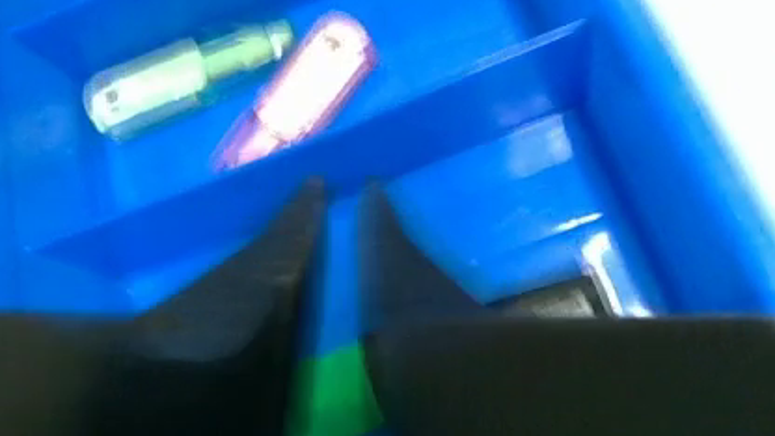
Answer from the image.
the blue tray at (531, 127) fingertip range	126 millimeters.
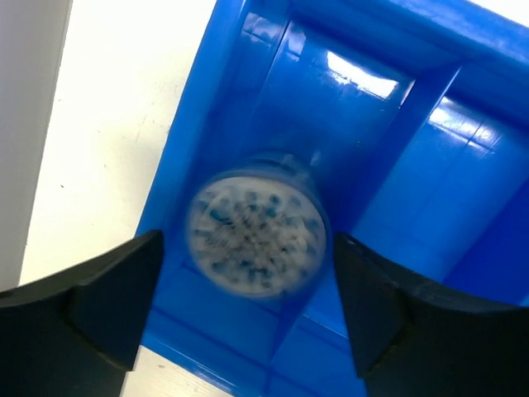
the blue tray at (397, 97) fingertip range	120 millimeters.
